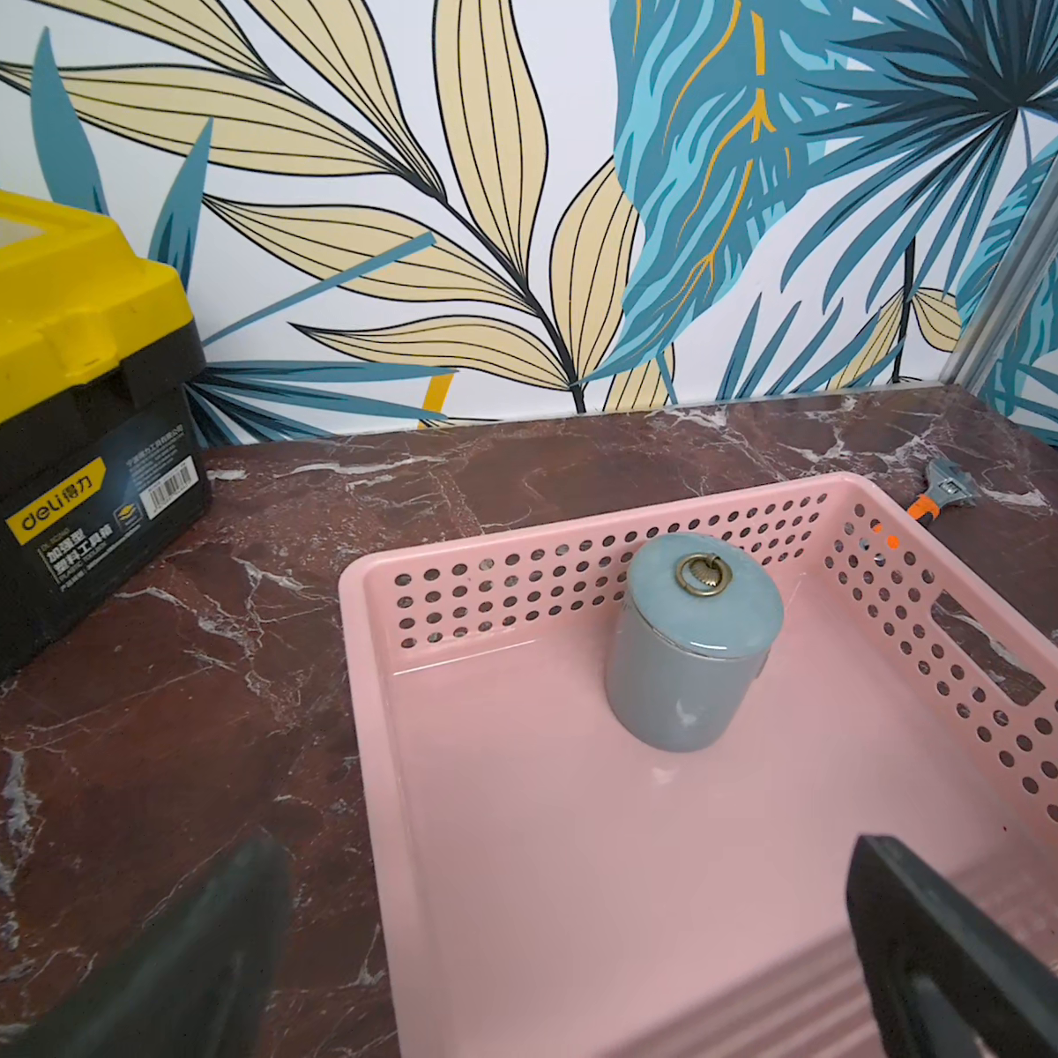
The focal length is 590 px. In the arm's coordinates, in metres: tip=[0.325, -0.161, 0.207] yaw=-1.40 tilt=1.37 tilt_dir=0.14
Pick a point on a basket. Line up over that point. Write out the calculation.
Basket: at (637, 871)
Where the gripper would land: below the image
Offset right in the image: about 0.063 m
Offset up in the image: about 0.082 m
Image right, in the arm's axes = (cos(yaw), sin(yaw)) = (cos(-1.40), sin(-1.40)) = (0.170, -0.985)
Image up, in the arm's axes = (-sin(yaw), cos(yaw)) = (0.985, 0.170)
Move = offset right * image right + offset up * image up = 0.063 * (0.170, -0.985) + 0.082 * (0.985, 0.170) = (0.091, -0.048) m
Target = tip + move = (0.325, -0.161) + (0.091, -0.048) = (0.416, -0.209) m
Distance to move = sqrt(0.091^2 + (-0.048)^2) = 0.103 m
Lined up to begin with (within 0.02 m)? 0.103 >= 0.02, so no
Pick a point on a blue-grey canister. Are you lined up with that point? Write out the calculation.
Blue-grey canister: at (681, 659)
Where the gripper would land: below the image
Offset right in the image: about 0.073 m
Offset up in the image: about 0.139 m
Image right, in the arm's axes = (cos(yaw), sin(yaw)) = (cos(-1.40), sin(-1.40)) = (0.170, -0.985)
Image up, in the arm's axes = (-sin(yaw), cos(yaw)) = (0.985, 0.170)
Move = offset right * image right + offset up * image up = 0.073 * (0.170, -0.985) + 0.139 * (0.985, 0.170) = (0.149, -0.048) m
Target = tip + move = (0.325, -0.161) + (0.149, -0.048) = (0.474, -0.209) m
Distance to move = sqrt(0.149^2 + (-0.048)^2) = 0.157 m
Lined up (within 0.02 m)? 0.157 >= 0.02, so no
